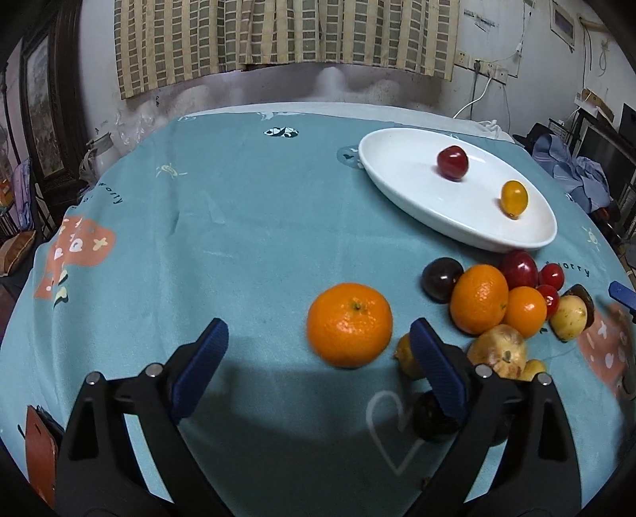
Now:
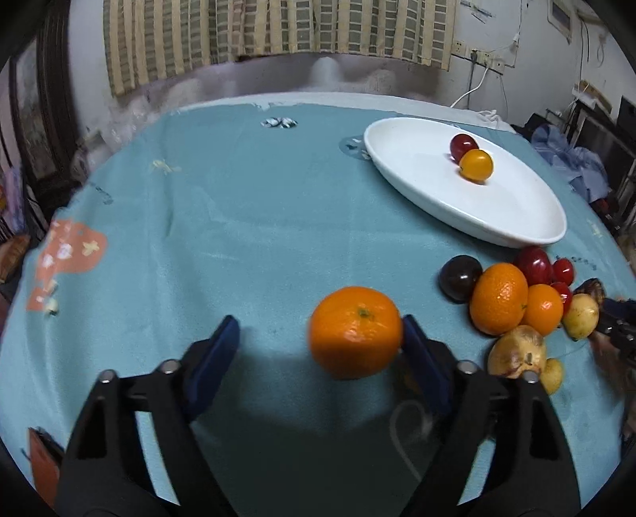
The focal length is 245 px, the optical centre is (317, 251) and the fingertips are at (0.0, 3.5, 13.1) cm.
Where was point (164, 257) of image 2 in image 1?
[168, 252]
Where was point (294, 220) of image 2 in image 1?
[289, 223]
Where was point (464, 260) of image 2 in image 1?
[446, 262]
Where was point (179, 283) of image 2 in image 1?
[180, 275]
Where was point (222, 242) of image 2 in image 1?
[221, 241]
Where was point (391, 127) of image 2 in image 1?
[387, 138]
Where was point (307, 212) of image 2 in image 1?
[302, 216]
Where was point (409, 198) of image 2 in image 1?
[398, 205]
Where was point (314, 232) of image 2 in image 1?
[307, 233]
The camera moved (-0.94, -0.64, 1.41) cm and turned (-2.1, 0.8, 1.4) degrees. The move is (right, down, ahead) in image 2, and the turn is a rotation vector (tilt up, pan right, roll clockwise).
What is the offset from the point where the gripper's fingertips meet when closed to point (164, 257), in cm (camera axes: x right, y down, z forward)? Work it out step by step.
Same point in image 1: (168, 252)
Lens distortion: large, but it has little effect on this depth
Corrected for the turn = (168, 252) rotated by (2.1, -0.8, -1.4) degrees = (163, 247)
Parallax in y = 247 - 257 = -10 px
Pixels from centre = 247 - 251 = -4 px
Depth = (focal length * move down - pixels from centre * move ahead) / parallax = (245 * (-0.64) - (-4) * 1.41) / (-10) = (-156.8 - (-5.64)) / (-10) = -151.16 / (-10) = 15.1 cm
Right of the camera: about -11.0 cm
Down from the camera: about 0.4 cm
Offset = (right, down, depth) - fingertips = (-11.0, 0.4, 15.1) - (0.0, 3.5, 13.1) = (-11.0, -3.1, 2.0) cm
If I closed now, would that point be between the fingertips? no
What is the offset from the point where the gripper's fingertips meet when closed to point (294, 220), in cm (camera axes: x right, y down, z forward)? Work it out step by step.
Same point in image 1: (289, 223)
Lens distortion: small
Corrected for the turn = (289, 223) rotated by (2.1, -0.8, -1.4) degrees = (285, 215)
Parallax in x = 285 - 294 = -9 px, too small to triangulate
Depth: about 18.9 cm
Right of the camera = (x - centre x) * depth / focal length = (294 - 317) * 18.9 / 245 = -1.8 cm
Down from the camera = (y - centre y) * depth / focal length = (220 - 251) * 18.9 / 245 = -2.4 cm
Offset = (right, down, depth) - fingertips = (-1.8, -2.4, 18.9) - (0.0, 3.5, 13.1) = (-1.8, -5.9, 5.8) cm
If I closed now, would that point be between the fingertips? no
